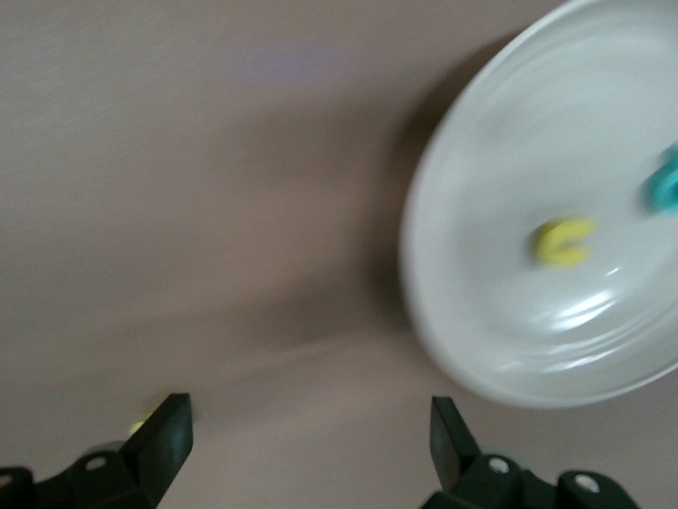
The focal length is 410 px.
Check which of the beige plate seen at (x=498, y=318) and the surface at (x=628, y=24) is farther from the camera.
The beige plate seen at (x=498, y=318) is the more distant one.
camera to the surface at (x=102, y=109) longer than camera to the surface at (x=297, y=335)? Answer yes or no.
no
In this picture, how far from the camera is the surface at (x=447, y=210) in centimetres? No need to be exact.
Close to 19 centimeters.
The surface at (x=159, y=423) — depth in centimetres? No need to be exact.
13 centimeters from the camera.
depth from camera for the surface at (x=222, y=363)
I need it in centimetres. No need to be exact.
It's roughly 21 centimeters from the lens.
Where along the depth axis is the surface at (x=629, y=421), counting from the camera in centimetres? No need to be exact.
I'd say 27 centimeters.
